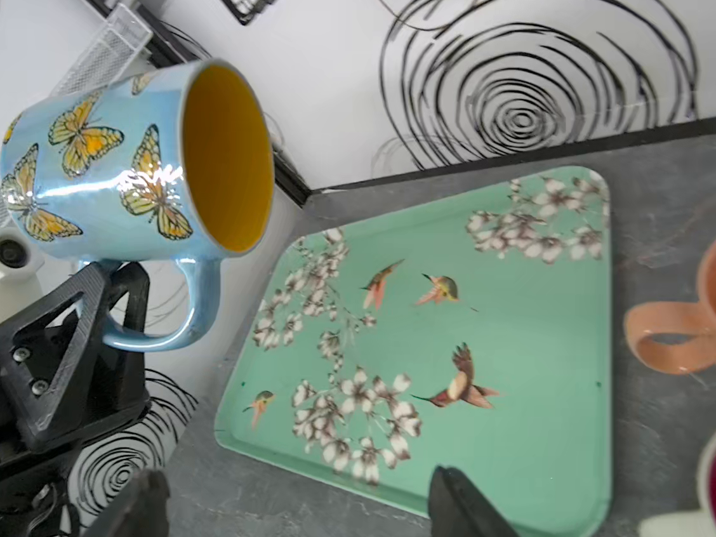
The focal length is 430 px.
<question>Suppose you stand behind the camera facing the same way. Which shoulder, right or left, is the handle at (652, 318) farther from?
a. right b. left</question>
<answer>b</answer>
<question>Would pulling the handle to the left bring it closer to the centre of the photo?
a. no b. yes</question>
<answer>b</answer>
